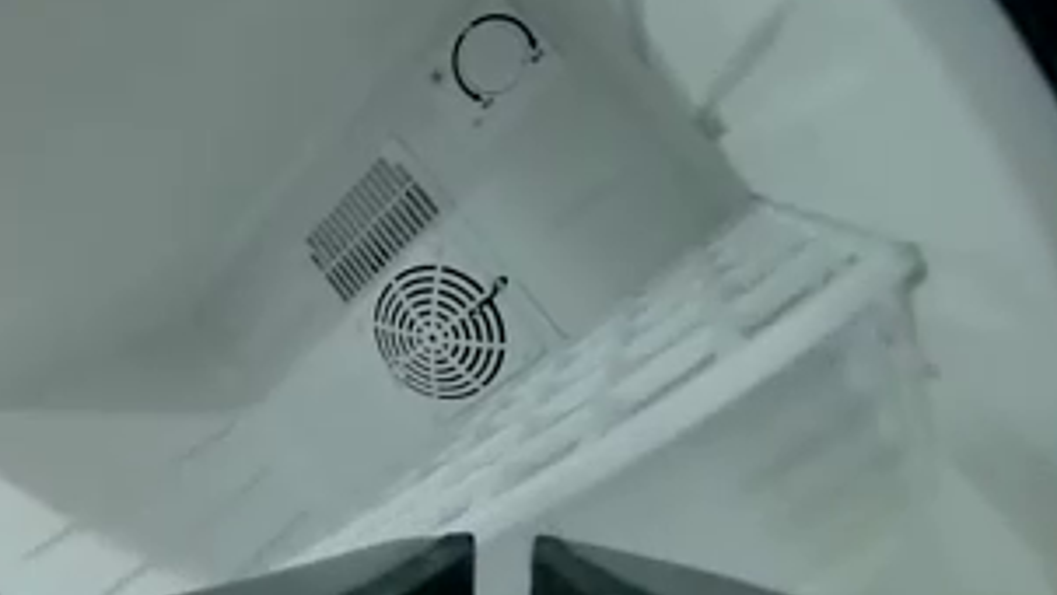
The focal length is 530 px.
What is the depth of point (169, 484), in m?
0.284
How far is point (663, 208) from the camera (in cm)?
24.8
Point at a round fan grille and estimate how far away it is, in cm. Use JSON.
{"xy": [435, 330], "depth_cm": 29.1}
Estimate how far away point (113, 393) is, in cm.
28.8
